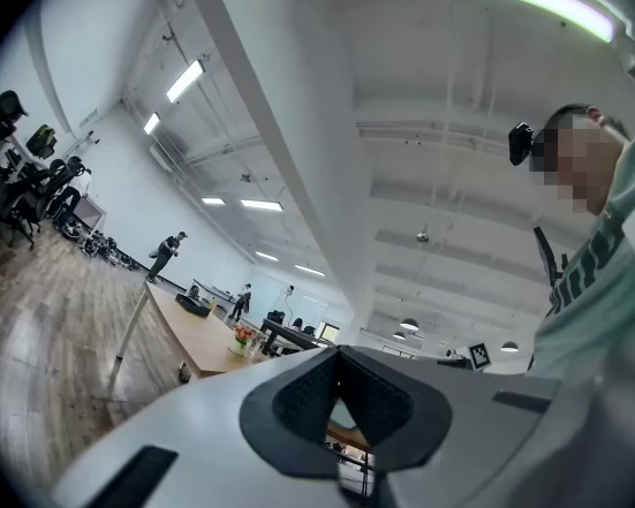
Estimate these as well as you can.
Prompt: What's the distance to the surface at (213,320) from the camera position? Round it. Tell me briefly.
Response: 1.5 m, roughly.

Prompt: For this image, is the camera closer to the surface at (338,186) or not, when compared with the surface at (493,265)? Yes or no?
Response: yes

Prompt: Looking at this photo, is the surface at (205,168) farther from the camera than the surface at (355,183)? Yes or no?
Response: yes

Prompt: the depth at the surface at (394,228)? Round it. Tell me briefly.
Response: 3.6 m, roughly.

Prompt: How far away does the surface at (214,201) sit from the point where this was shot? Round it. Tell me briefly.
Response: About 4.5 m from the camera.

